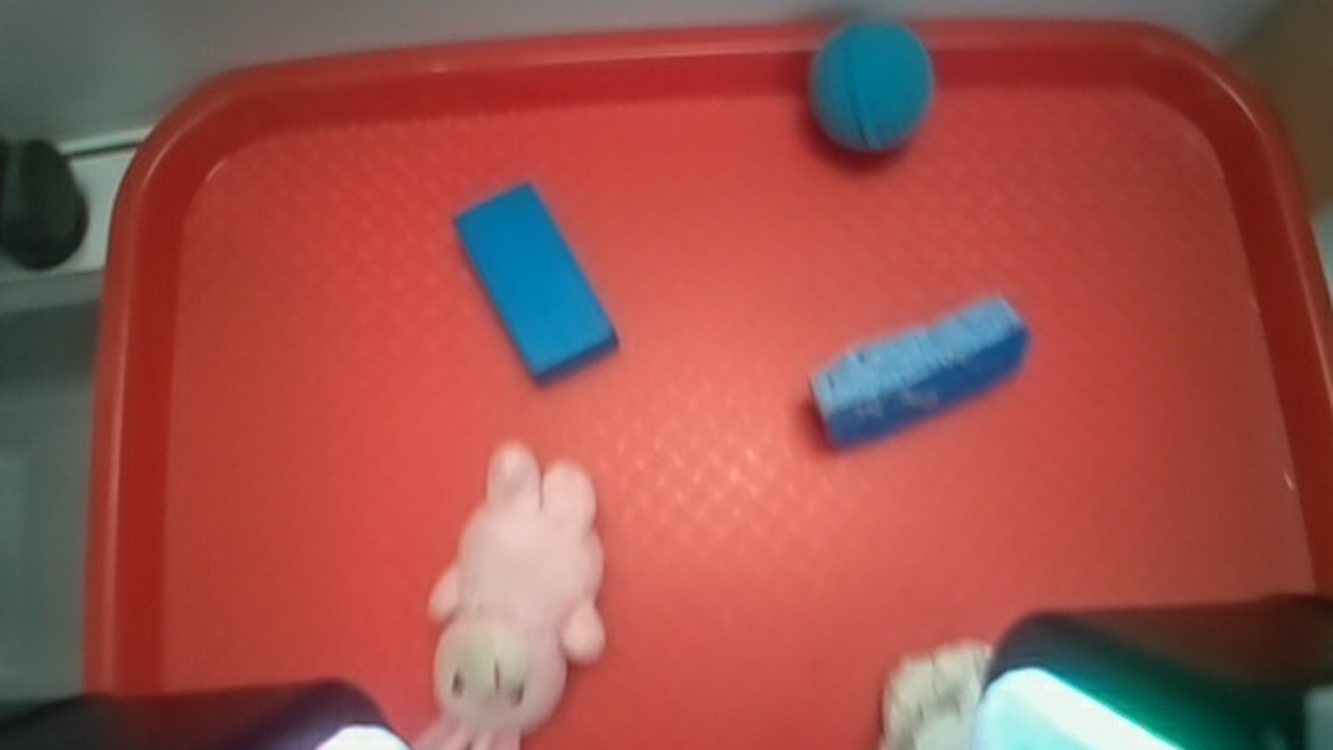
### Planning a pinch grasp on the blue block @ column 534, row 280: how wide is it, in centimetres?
Approximately 2.9 centimetres.

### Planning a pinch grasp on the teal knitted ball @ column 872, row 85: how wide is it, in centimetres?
Approximately 4.1 centimetres.

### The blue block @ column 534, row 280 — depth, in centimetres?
Approximately 24.1 centimetres.

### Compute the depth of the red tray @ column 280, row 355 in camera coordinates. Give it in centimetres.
Approximately 25.0 centimetres.

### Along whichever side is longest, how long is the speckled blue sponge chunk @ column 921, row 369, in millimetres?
Approximately 70 millimetres.

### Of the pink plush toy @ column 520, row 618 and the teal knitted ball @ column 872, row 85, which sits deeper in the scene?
The teal knitted ball.

